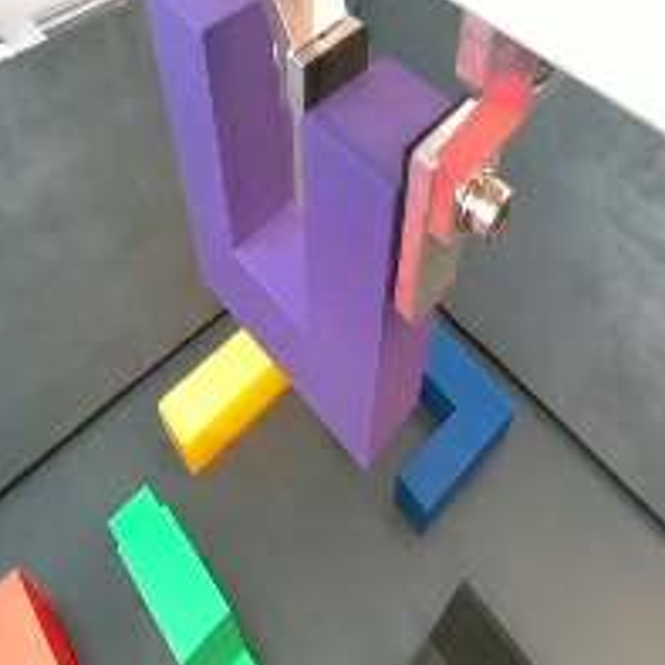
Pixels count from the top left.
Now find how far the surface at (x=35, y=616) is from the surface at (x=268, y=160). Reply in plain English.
Looks like 25.4 cm.

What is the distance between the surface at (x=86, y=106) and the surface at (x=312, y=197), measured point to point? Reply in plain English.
That's roughly 35.1 cm.

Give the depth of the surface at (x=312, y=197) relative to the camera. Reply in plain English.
I'd say 15.1 cm.

